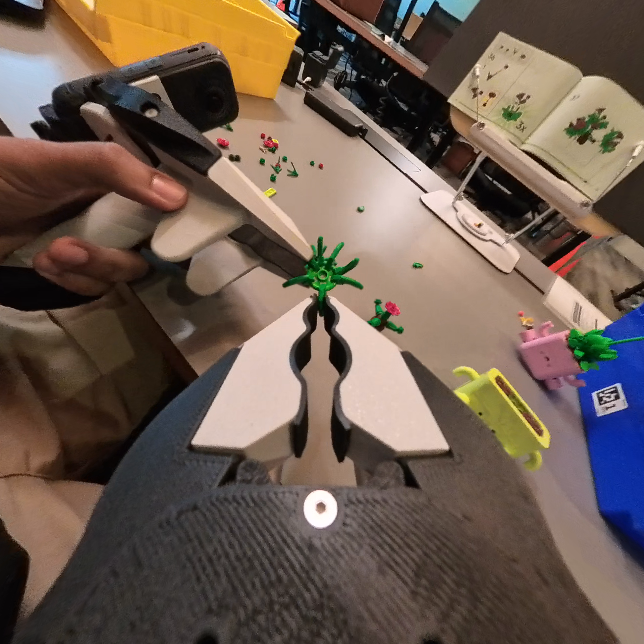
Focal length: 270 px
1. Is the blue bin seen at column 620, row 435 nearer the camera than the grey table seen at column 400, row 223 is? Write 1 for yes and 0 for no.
1
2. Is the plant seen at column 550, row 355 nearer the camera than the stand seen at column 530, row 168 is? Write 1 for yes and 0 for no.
1
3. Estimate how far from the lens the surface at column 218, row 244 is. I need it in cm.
approx. 17.8 cm
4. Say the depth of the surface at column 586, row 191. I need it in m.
approx. 0.389 m
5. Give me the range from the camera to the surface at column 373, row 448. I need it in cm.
approx. 6.7 cm
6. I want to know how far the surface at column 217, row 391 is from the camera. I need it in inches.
approx. 3.1 in
